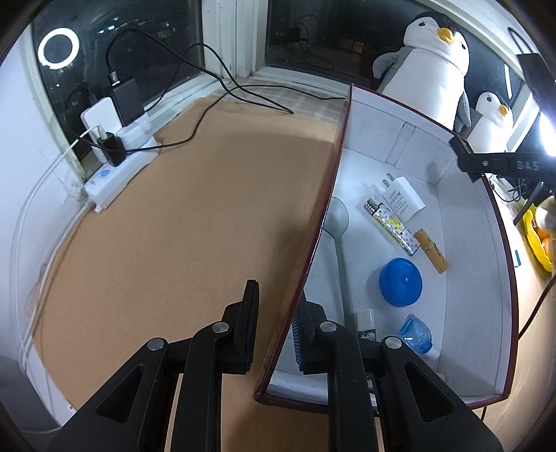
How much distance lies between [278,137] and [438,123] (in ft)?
0.762

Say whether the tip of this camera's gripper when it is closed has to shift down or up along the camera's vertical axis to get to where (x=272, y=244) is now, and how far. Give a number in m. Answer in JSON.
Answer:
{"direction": "up", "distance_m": 0.023}

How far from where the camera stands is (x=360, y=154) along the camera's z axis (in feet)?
0.943

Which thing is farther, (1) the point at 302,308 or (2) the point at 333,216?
(2) the point at 333,216

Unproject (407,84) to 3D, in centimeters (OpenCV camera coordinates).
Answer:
(22.8, -25.2, 24.8)

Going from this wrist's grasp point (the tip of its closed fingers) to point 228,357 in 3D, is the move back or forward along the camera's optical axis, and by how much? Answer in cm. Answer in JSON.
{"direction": "back", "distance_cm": 6.4}

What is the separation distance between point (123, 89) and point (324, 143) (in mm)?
300

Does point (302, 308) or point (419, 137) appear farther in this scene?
point (419, 137)

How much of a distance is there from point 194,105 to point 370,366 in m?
0.446

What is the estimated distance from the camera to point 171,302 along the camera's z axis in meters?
0.168

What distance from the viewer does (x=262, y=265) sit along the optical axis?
193 mm

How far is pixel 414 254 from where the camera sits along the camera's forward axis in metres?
0.206

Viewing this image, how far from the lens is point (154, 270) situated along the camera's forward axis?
0.181 meters

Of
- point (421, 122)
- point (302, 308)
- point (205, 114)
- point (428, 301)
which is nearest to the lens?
point (302, 308)

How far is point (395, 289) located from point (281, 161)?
0.199 meters

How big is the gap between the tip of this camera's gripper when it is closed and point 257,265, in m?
0.064

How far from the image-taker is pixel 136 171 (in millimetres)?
238

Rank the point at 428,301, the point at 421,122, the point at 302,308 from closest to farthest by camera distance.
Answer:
the point at 302,308 → the point at 428,301 → the point at 421,122

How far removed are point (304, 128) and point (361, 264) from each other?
9.14 inches

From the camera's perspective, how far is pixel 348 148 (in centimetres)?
29.1

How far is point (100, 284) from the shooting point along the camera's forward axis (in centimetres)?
16.5

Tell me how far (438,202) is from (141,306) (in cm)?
40.0

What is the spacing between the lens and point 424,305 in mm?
176

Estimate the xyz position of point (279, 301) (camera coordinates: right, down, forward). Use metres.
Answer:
(0.005, 0.060, 0.177)

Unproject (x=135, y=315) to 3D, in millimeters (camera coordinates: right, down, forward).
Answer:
(-128, 77, 157)

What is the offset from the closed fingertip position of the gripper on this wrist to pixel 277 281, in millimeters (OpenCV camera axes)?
(3, 9, 55)
